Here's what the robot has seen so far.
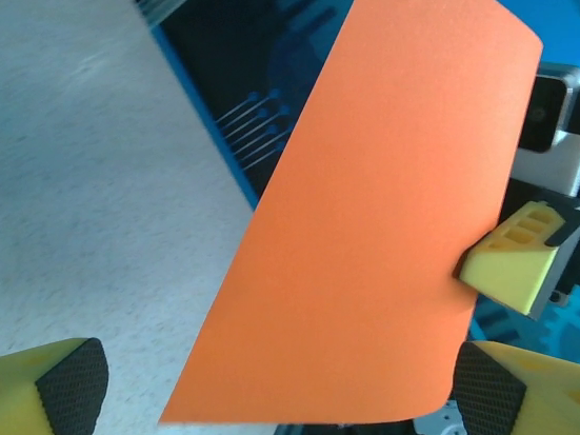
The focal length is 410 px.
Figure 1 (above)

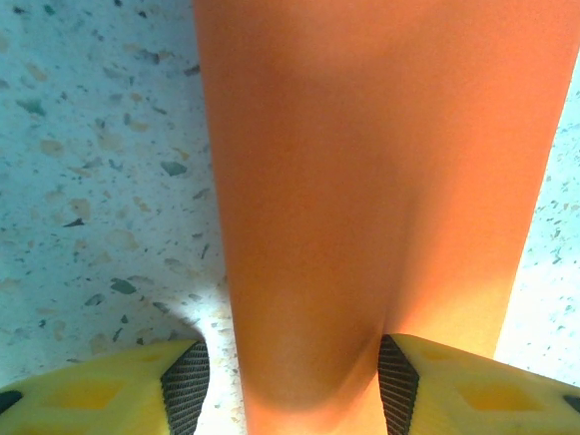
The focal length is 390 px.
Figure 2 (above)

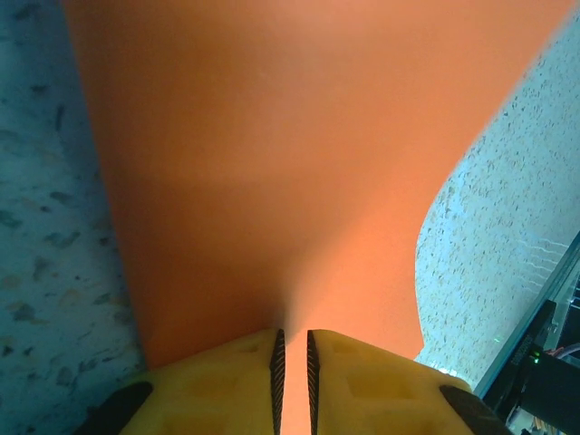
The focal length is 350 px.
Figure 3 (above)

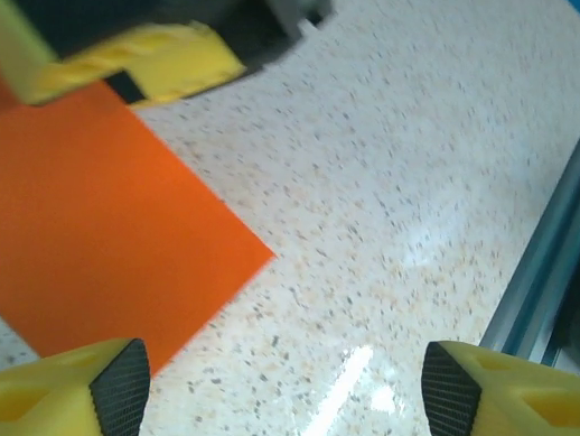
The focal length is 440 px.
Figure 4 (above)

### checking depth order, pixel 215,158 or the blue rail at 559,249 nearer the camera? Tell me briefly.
Pixel 215,158, it seems.

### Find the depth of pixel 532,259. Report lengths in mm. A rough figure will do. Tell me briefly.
Roughly 306 mm from the viewpoint.

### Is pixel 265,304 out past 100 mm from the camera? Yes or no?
yes

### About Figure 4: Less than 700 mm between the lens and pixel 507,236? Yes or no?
yes

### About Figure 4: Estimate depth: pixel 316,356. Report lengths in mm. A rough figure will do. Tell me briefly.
Pixel 316,356 sits about 223 mm away.

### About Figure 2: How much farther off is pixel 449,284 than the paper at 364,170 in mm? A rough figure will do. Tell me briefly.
Approximately 27 mm.

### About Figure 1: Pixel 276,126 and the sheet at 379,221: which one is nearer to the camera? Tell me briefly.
The sheet at 379,221 is nearer.

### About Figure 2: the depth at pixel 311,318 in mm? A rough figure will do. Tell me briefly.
That's 91 mm.

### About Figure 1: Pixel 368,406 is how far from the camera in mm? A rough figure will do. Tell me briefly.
The camera is 193 mm from pixel 368,406.

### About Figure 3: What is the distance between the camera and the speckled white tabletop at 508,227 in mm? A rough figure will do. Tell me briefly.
217 mm from the camera.

